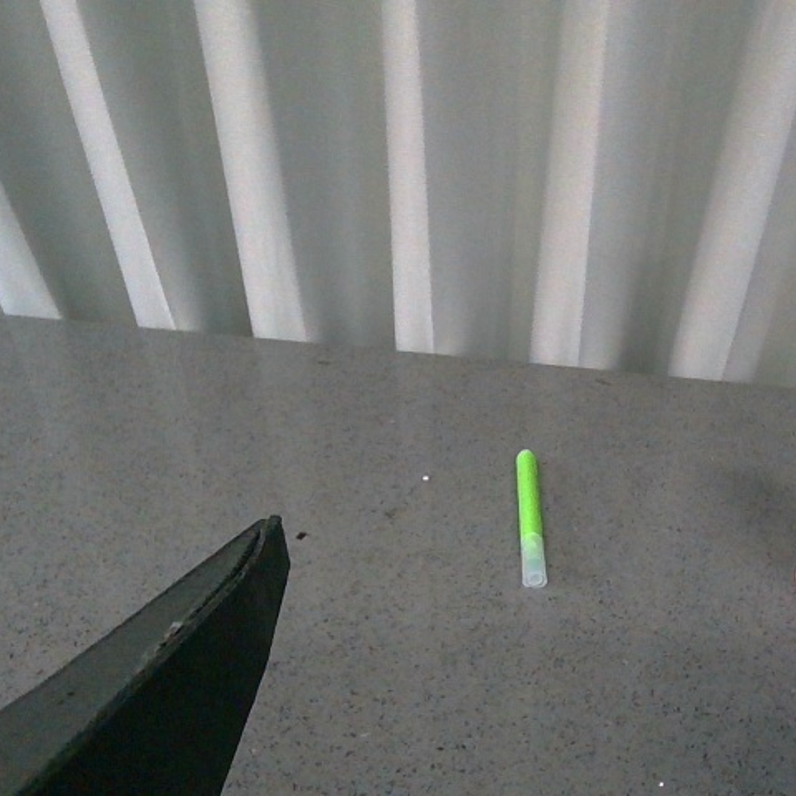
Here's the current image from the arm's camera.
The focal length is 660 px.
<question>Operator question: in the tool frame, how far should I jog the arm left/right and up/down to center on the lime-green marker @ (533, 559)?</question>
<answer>Right: 2.1 centimeters, down: 23.6 centimeters</answer>
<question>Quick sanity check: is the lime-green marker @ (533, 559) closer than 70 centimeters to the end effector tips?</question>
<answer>Yes</answer>
